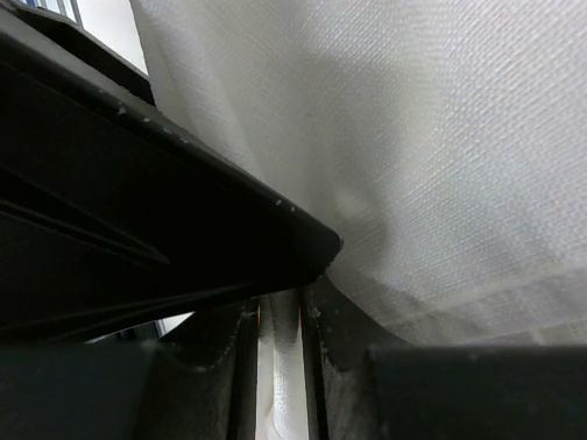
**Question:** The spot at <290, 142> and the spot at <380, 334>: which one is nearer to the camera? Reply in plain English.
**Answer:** The spot at <380, 334> is the nearer one.

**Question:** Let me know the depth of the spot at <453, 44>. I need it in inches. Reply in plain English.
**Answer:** Looks like 3.8 inches.

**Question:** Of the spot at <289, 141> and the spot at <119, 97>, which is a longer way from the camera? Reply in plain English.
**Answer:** The spot at <289, 141> lies farther out.

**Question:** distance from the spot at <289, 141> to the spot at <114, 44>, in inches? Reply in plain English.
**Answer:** 4.7 inches

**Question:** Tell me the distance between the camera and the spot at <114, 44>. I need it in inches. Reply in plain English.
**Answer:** I'd say 8.0 inches.

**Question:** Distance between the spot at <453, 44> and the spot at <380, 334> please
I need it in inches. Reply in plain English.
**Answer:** It's about 2.5 inches.

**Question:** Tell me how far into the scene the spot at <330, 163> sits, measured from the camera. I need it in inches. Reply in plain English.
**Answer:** Roughly 5.3 inches from the viewpoint.

